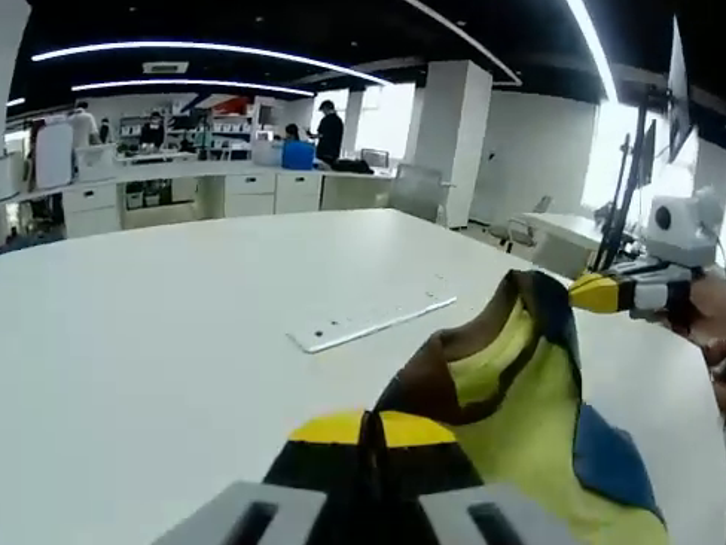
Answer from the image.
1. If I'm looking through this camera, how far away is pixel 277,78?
5789 millimeters.
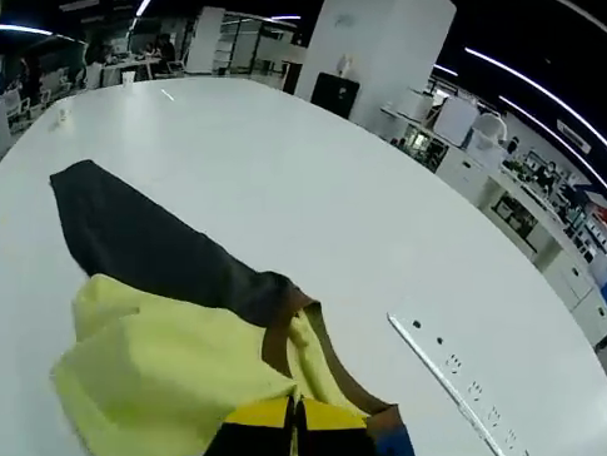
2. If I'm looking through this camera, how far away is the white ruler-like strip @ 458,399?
188 millimeters.
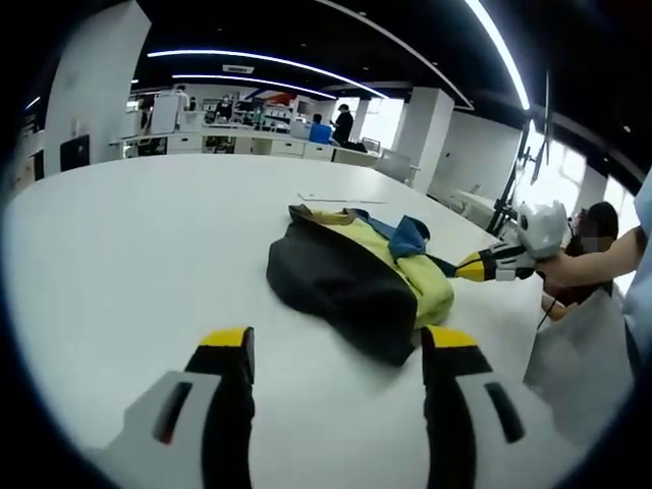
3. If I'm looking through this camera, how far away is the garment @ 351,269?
237 millimeters.
